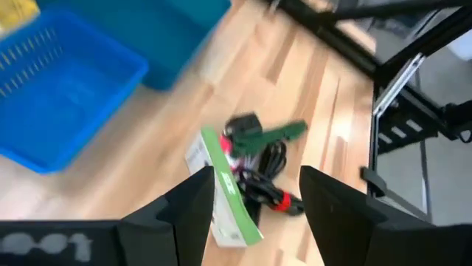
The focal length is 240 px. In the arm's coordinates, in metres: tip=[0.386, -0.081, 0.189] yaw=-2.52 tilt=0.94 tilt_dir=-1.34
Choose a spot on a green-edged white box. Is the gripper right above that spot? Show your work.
Green-edged white box: pixel (237, 233)
Going straight down, the gripper lands at: (165, 227)
Gap right in the picture ≈ 0.049 m
Gap up in the picture ≈ -0.011 m
Picture right, in the arm's axes = (cos(yaw), sin(yaw)) = (cos(-2.52), sin(-2.52)) = (-0.813, -0.582)
Picture up, in the arm's axes = (-sin(yaw), cos(yaw)) = (0.582, -0.813)
Move = gap right * picture right + gap up * picture up = 0.049 * (-0.813, -0.582) + (-0.011) * (0.582, -0.813) = (-0.046, -0.020) m
Target = tip + move = (0.386, -0.081) + (-0.046, -0.020) = (0.340, -0.101) m
Length of the move = sqrt((-0.046)^2 + (-0.020)^2) = 0.050 m
Lined up (within 0.02 m)? 0.050 >= 0.02, so no
